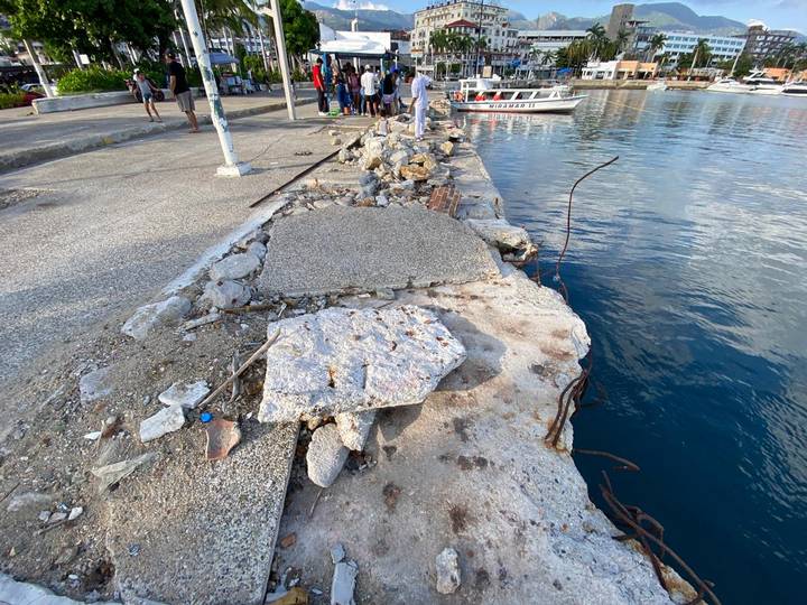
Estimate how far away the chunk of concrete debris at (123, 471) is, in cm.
177.1
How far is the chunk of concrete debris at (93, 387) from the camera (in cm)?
219.9
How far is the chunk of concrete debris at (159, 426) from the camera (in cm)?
195.6
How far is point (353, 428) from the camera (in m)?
1.920
